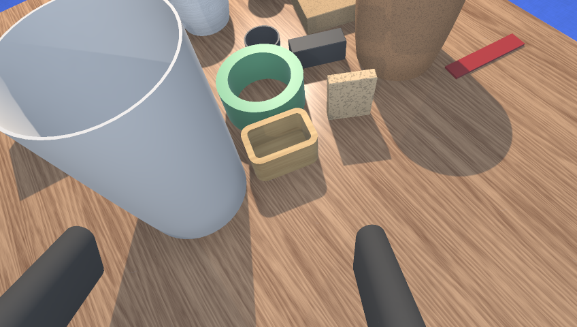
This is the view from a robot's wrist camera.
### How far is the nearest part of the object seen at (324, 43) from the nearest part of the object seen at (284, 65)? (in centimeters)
0.9cm

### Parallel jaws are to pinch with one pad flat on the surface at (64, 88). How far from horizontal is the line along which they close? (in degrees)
0 deg

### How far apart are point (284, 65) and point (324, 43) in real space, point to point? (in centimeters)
6.4cm

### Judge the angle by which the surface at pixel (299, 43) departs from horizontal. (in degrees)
0 deg

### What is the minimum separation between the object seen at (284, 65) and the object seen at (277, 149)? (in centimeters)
0.5cm

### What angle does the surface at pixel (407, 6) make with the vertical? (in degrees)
0 deg

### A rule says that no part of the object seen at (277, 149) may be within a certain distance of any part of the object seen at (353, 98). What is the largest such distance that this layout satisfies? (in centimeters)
3.1cm

